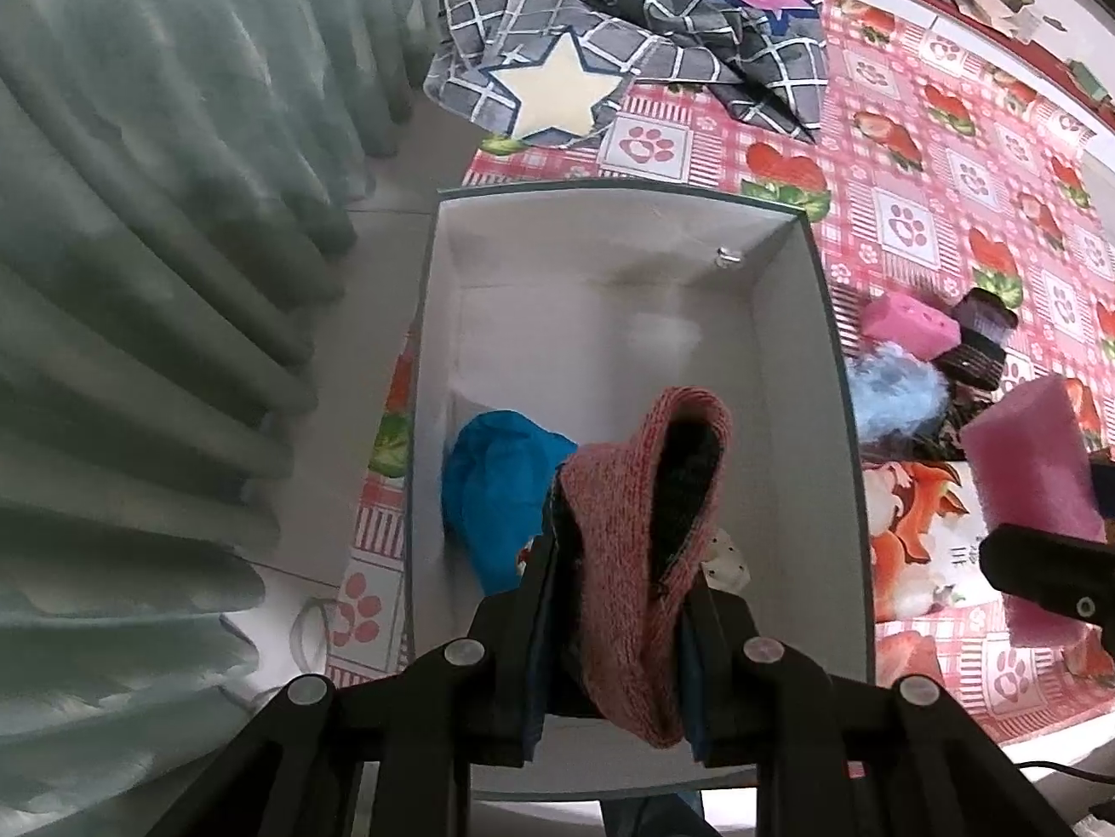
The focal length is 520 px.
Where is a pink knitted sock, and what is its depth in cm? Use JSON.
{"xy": [649, 522], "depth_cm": 9.3}
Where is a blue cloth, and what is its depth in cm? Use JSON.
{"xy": [496, 496], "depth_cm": 24.9}
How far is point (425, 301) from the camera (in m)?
0.23
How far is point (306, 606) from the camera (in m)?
0.77
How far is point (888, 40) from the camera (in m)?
0.48
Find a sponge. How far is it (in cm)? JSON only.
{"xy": [1032, 488], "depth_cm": 10.1}
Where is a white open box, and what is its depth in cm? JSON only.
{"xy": [803, 352], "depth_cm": 27.7}
